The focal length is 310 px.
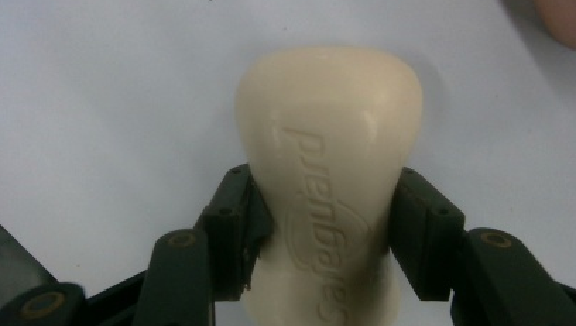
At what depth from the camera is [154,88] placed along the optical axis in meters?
0.110

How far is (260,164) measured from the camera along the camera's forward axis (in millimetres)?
83

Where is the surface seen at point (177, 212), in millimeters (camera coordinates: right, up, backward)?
(-45, -20, -126)

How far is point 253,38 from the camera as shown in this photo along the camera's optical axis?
101 millimetres

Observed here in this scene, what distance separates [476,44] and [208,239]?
0.314 feet

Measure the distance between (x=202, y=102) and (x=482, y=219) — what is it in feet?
0.359

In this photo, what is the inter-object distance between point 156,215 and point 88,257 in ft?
0.144

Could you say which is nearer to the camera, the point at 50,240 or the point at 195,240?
the point at 195,240

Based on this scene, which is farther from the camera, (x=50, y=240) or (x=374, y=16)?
(x=50, y=240)

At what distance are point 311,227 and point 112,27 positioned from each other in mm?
95

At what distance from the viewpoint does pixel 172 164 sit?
11.9 centimetres

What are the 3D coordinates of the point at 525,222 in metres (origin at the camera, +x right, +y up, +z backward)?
(0.085, -0.021, -0.109)

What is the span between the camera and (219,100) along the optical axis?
10.9 cm

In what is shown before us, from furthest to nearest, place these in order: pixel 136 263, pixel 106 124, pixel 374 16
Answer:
1. pixel 136 263
2. pixel 106 124
3. pixel 374 16

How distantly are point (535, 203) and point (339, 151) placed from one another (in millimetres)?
82

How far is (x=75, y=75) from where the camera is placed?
113 millimetres

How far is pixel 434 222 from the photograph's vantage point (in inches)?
2.74

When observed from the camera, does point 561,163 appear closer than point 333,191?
No

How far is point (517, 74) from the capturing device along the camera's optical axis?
9.4 cm

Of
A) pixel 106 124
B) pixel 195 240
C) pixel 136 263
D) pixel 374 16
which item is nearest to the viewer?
pixel 195 240

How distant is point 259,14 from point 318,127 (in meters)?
0.048

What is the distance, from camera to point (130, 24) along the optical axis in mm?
104

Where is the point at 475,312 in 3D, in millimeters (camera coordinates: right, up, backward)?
(39, -31, -63)
